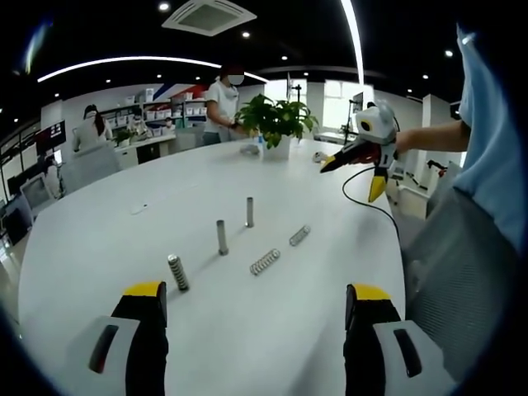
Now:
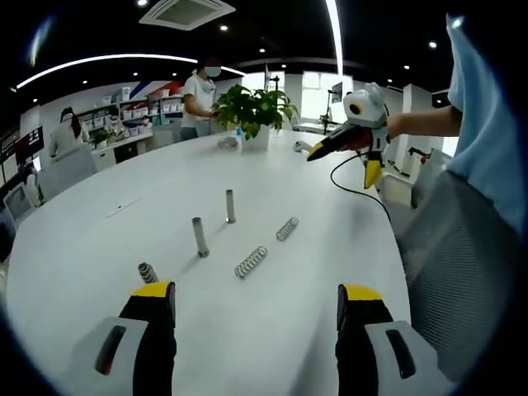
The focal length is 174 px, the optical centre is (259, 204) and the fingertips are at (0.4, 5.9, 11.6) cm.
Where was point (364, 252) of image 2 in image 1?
[368, 260]
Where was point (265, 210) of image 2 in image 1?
[281, 217]
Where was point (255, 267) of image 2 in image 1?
[268, 266]
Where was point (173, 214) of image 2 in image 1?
[195, 215]
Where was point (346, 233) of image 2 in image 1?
[354, 241]
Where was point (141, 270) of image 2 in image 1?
[171, 263]
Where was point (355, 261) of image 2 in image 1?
[359, 267]
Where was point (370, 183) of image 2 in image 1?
[374, 197]
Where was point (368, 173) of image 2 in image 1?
[373, 188]
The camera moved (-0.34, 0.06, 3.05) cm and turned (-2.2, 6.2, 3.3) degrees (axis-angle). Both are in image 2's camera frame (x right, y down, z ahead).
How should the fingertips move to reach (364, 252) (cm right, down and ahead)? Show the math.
Same point in image 1: (368, 260)
Lens distortion: too large to triangulate
Depth ≈ 23.0 cm
Right of the camera ≈ 16.3 cm
Down from the camera ≈ 7.4 cm
From the fingertips = (right, down, depth) − fingertips = (16.3, 7.4, 23.0) − (0.4, 5.9, 11.6) = (15.9, 1.5, 11.4) cm
Between the fingers? no
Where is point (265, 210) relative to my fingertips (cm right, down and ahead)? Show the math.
Same point in image 1: (281, 217)
Lens distortion: small
With the camera's turn undone = (281, 217) rotated by (2.2, -6.2, -3.3) degrees = (263, 209)
Disparity in x = 263 − 265 = -2 px, too small to triangulate
Depth ≈ 33.2 cm
Right of the camera ≈ 1.0 cm
Down from the camera ≈ 1.1 cm
From the fingertips = (right, down, depth) − fingertips = (1.0, 1.1, 33.2) − (0.4, 5.9, 11.6) = (0.6, -4.8, 21.6) cm
Between the fingers? no
